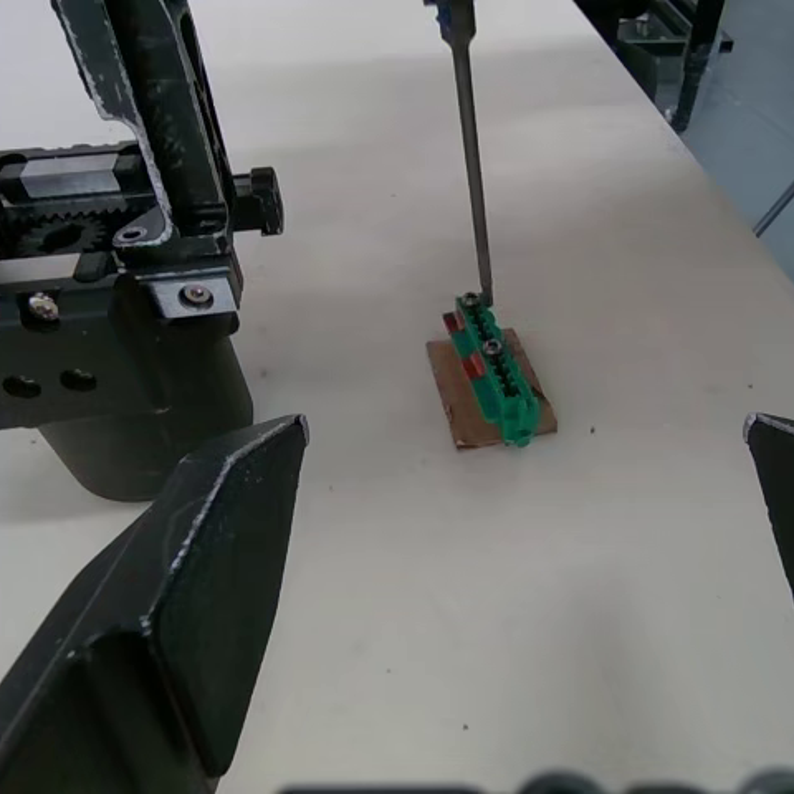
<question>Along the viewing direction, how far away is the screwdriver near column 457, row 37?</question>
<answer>12.2cm.</answer>
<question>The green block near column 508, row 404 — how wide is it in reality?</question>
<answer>1.3cm.</answer>
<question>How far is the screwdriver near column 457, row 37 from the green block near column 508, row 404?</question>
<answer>8.1cm.</answer>
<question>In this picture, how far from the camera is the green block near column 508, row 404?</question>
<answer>16.1cm.</answer>
